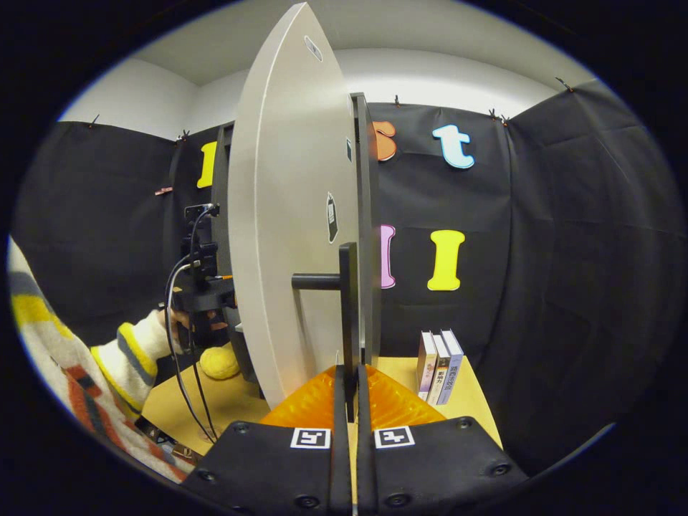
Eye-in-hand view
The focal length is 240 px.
The distance from the yellow-topped table at (233, 401) to the point at (476, 224) is 50.0 inches.
Measured from the camera, the point at (489, 259) is 35.1 inches away.
Relative to the camera, the point at (470, 290) sits at a depth of 36.5 inches.
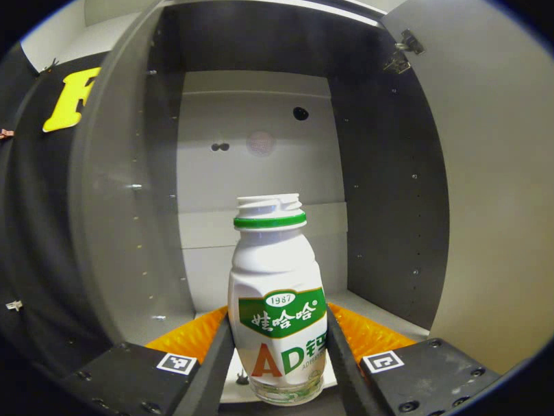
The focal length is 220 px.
The distance from the grey cabinet at (258, 180) to the point at (385, 272) is 12.7 inches.
Measured from the camera, the grey cabinet at (258, 180) is 17.4 inches away.
Relative to the camera, the white bottle at (279, 297) sits at a depth of 3.8 inches.
